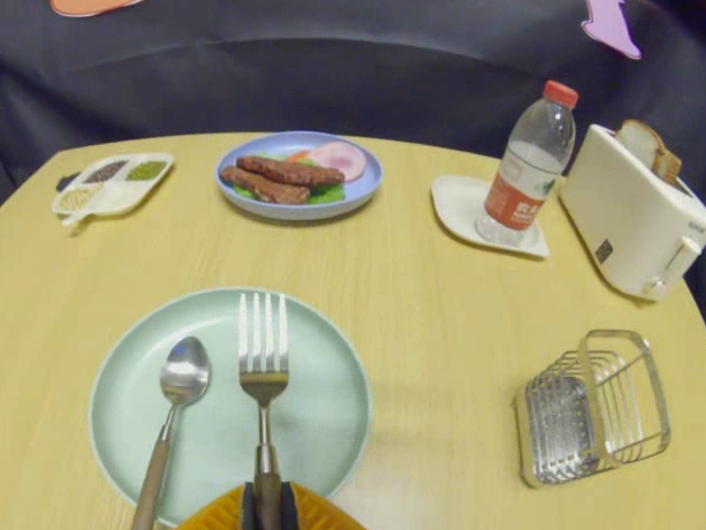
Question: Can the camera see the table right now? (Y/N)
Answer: Y

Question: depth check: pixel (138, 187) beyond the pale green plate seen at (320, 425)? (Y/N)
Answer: Y

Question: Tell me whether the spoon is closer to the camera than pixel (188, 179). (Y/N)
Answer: Y

